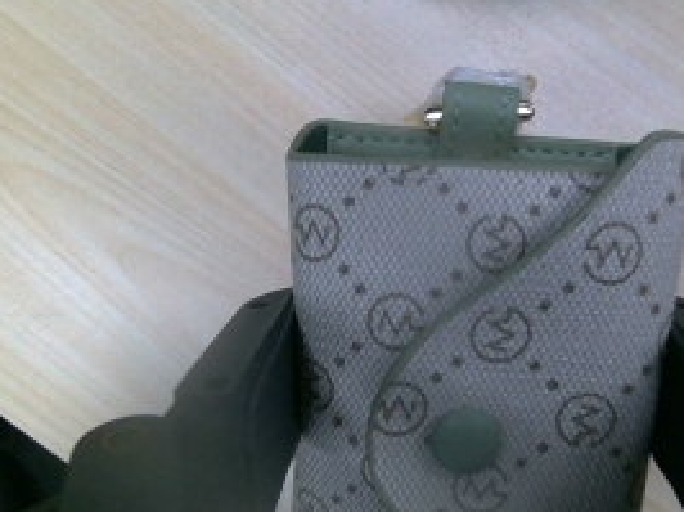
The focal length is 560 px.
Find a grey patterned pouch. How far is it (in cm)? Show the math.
Location: (487, 240)
Opposite edges: (304, 338), (664, 338)
Apparent size = 664 − 304 = 360 px
Physical size ≈ 5.2 cm
Depth = focal length × physical size ÷ apparent size = 560 × 5.2 ÷ 360 = 8.1 cm
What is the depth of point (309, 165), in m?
0.077
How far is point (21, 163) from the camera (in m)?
0.162
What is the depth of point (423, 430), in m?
0.081
